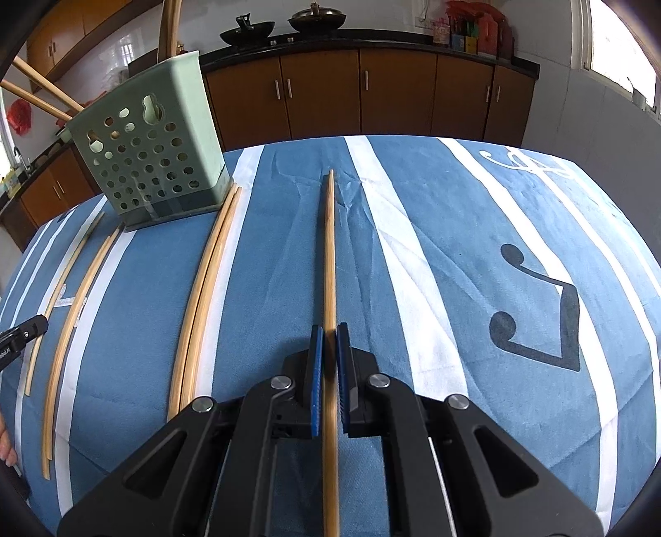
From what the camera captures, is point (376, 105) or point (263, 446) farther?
point (376, 105)

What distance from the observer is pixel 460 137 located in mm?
1270

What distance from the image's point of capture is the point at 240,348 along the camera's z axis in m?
0.130

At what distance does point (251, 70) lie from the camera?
91.7 centimetres

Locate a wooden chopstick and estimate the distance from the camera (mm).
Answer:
[329, 247], 169 mm

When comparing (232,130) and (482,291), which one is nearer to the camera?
(482,291)

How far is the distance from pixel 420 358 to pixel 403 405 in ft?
0.195

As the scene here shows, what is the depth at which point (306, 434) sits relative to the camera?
66 mm

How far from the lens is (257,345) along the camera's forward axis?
0.131 m

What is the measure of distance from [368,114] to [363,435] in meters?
1.421

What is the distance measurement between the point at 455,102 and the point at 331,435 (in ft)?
5.207

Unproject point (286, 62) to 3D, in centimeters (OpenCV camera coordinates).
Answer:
(-21.2, -98.2, 91.6)

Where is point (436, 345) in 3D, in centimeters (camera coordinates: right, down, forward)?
(5.7, 4.1, 12.4)

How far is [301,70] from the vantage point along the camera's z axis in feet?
3.145

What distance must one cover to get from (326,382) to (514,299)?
5.11 inches

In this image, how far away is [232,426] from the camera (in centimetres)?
6.5

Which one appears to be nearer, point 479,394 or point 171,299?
point 479,394

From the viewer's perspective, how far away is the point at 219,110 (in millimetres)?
1054
